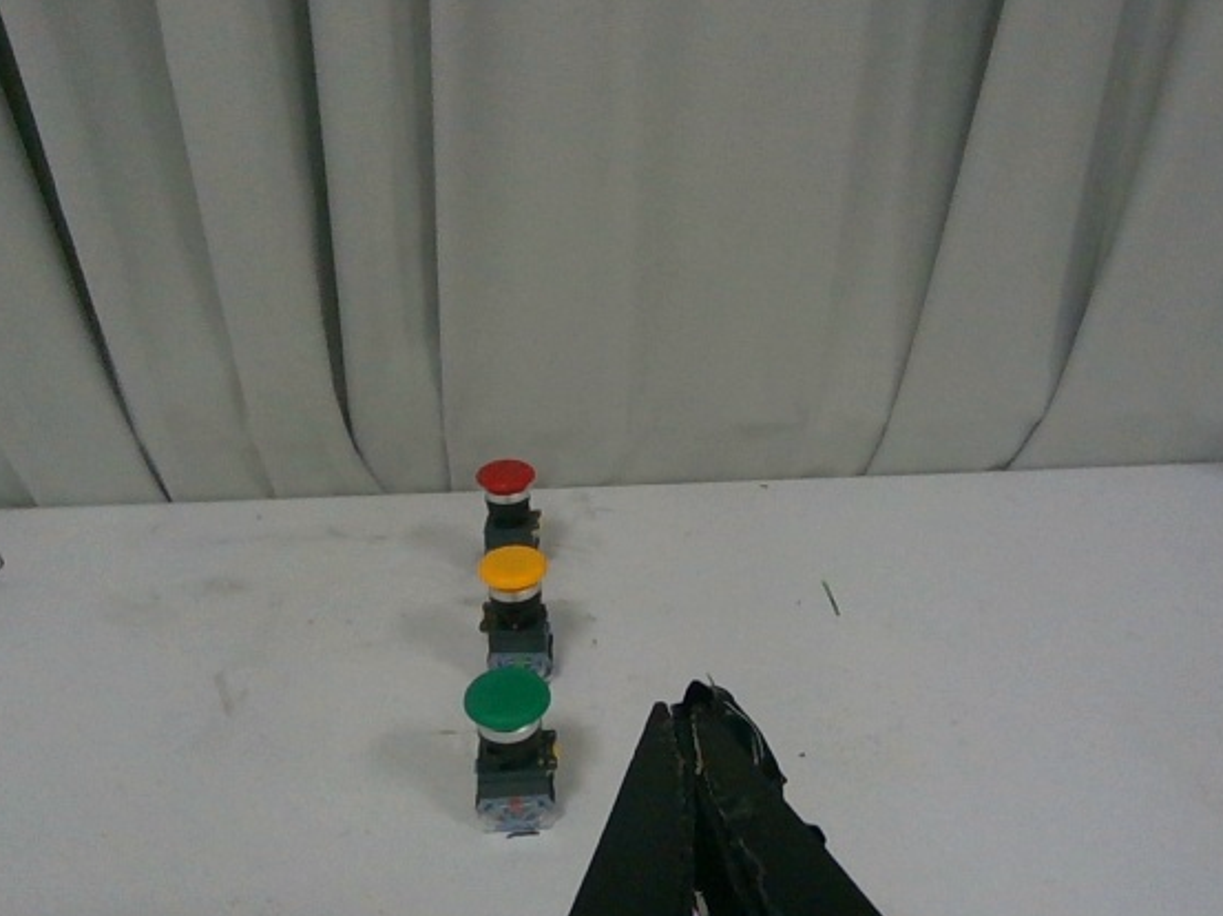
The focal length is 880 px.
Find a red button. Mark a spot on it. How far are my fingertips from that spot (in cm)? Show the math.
Where the fingertips would meet: pixel (643, 719), depth ≈ 10.0 cm
Red button: pixel (500, 476), depth ≈ 56.9 cm
Forward = object depth - fingertip depth = 56.9 - 10.0 = 46.9 cm
Right of the fingertips ≈ -5.5 cm
Down from the fingertips ≈ -5.1 cm
Total distance = √(forward² + right² + down²) = √(46.9² + (-5.5)² + (-5.1)²) = 47.5 cm
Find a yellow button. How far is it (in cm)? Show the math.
Pixel: (516, 567)
Edge pixels: (478, 568), (545, 568)
Apparent size = 545 - 478 = 67 px
True size ≈ 3.6 cm
Depth = focal length · true size / apparent size = 880 · 3.6 / 67 = 47.3 cm
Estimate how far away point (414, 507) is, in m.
0.681
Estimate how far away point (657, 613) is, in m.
0.559
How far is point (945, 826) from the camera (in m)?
0.412
